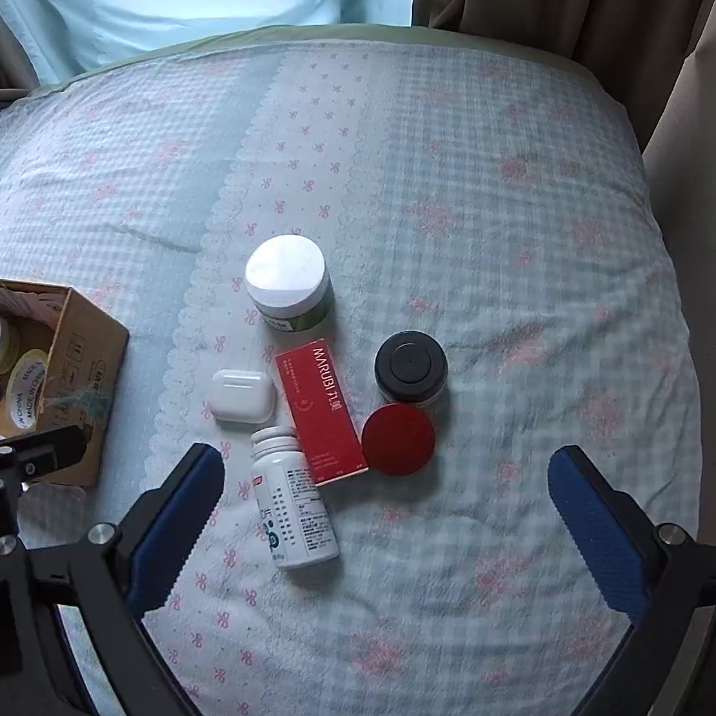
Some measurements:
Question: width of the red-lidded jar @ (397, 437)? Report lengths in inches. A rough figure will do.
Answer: approximately 2 inches

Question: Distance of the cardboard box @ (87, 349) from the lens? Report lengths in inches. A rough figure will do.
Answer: approximately 11 inches

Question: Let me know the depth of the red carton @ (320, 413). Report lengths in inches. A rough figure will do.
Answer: approximately 11 inches

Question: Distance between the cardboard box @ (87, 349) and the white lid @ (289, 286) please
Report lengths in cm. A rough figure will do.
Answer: approximately 20 centimetres

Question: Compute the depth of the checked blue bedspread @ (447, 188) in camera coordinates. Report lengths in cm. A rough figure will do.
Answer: approximately 39 centimetres

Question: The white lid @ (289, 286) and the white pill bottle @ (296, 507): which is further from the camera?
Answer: the white lid

